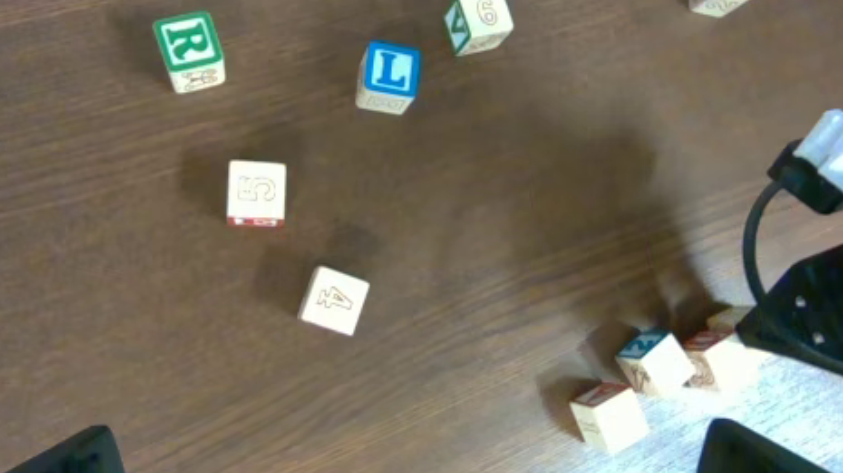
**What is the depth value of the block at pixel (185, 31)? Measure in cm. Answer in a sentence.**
The distance from the camera to the block at pixel (185, 31) is 31.6 centimetres.

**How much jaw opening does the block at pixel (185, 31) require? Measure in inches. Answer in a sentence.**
Side to side, the width of the block at pixel (185, 31) is about 1.2 inches.

